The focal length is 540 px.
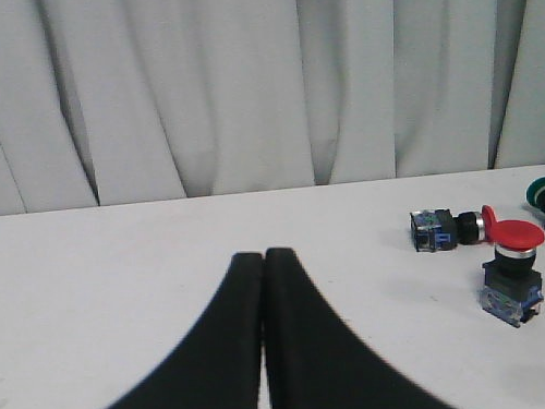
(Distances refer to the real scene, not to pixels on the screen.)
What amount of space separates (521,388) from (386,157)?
0.327 m

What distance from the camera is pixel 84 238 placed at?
23.19 inches

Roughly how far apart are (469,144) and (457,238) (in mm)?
173

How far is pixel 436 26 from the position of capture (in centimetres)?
55.9

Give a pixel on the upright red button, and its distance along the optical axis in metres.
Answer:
(513, 267), 0.394 metres

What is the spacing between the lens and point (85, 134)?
615mm

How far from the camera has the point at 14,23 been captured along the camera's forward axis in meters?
0.535

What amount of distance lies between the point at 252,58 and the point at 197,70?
0.209 ft

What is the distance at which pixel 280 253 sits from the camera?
0.110 metres

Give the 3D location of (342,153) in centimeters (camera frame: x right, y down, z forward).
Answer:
(8.2, -6.0, 62.5)

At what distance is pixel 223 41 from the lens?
56.0 cm

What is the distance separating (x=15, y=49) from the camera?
1.799 ft

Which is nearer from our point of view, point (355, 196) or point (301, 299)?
point (301, 299)

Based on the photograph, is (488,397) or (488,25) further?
(488,25)

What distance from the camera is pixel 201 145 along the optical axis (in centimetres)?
63.2

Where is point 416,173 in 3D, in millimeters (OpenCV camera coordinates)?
(175, -37, 650)

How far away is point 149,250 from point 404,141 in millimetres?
318
